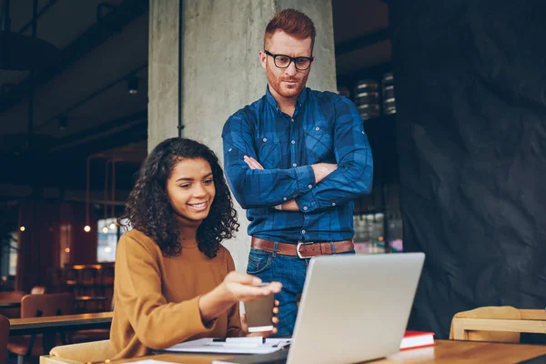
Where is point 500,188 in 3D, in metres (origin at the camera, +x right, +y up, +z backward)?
(1.21, -0.04, -3.11)

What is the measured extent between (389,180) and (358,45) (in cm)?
213

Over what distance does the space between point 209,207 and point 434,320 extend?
6.93 feet

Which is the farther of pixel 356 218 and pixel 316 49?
pixel 356 218

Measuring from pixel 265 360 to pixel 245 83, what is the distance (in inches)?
97.7

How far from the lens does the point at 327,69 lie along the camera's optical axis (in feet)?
11.4

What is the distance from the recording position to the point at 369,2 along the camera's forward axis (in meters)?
5.41

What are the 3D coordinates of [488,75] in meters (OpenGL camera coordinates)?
(1.17, 0.58, -3.19)

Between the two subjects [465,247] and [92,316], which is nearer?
[465,247]

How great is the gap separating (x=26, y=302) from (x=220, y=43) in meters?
2.98

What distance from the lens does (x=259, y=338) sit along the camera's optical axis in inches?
52.7

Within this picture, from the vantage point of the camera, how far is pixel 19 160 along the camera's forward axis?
36.7ft

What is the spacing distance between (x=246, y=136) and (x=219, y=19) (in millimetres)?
1562

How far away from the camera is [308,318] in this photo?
0.96 m

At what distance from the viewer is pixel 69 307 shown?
5270 mm

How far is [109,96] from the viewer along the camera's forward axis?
885cm

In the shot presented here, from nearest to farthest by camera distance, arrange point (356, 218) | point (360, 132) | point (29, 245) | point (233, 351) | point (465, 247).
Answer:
1. point (233, 351)
2. point (360, 132)
3. point (465, 247)
4. point (356, 218)
5. point (29, 245)

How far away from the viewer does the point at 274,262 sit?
208 centimetres

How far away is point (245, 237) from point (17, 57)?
1848 mm

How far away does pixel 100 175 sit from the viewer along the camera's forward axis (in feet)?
42.1

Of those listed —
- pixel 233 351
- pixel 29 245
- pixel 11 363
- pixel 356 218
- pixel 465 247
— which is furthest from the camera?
pixel 29 245

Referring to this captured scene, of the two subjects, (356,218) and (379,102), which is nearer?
(379,102)

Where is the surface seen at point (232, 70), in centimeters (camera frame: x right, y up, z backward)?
(-24, 67, -350)
